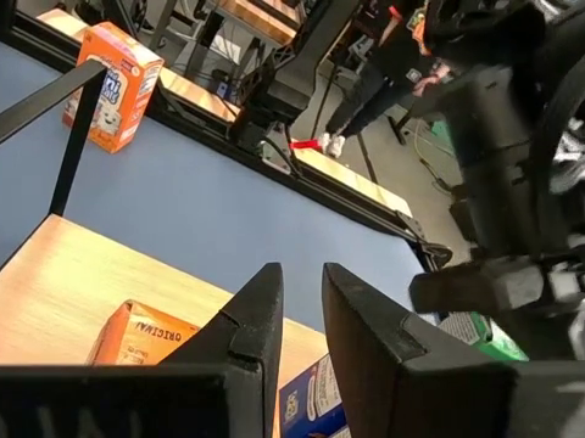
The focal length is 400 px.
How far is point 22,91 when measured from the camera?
18.08 inches

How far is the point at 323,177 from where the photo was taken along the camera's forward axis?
702 mm

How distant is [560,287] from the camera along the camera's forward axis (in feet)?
0.689

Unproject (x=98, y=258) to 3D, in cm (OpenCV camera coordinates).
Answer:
(-15.0, 3.0, 30.0)

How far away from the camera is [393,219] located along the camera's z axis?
0.749m

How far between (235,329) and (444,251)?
72.8 centimetres

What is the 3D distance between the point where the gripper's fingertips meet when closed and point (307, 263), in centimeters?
41.6

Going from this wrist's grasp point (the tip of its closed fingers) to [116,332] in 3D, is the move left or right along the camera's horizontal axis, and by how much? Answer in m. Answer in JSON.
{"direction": "left", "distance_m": 0.070}

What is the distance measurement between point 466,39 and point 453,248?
10.509 feet

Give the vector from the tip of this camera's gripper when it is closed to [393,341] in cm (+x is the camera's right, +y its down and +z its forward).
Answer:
(1.1, 0.2, -4.3)

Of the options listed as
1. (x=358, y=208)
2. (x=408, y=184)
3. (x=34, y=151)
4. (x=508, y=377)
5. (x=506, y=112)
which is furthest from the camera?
(x=408, y=184)

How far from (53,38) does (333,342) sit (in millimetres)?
646

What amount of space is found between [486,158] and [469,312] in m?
0.097

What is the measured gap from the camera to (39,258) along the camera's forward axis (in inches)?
10.73

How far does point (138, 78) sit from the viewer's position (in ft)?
1.372

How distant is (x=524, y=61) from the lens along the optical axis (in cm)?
23.8

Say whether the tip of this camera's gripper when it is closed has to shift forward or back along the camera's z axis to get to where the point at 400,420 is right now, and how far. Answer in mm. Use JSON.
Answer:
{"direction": "back", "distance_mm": 49}

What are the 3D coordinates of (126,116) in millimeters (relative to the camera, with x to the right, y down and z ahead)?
(-189, -117, 444)

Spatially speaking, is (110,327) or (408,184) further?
(408,184)

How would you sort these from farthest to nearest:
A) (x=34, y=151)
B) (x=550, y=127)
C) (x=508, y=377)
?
(x=34, y=151) → (x=550, y=127) → (x=508, y=377)

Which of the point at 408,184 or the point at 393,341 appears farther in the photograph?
the point at 408,184

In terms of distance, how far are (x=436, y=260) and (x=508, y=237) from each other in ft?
1.714

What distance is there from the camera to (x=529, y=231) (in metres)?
0.223

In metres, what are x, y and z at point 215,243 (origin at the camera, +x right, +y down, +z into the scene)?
(-0.089, 0.028, 0.453)

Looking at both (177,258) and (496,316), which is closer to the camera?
(496,316)

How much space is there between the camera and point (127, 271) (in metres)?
0.307

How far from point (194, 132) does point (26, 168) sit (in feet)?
0.841
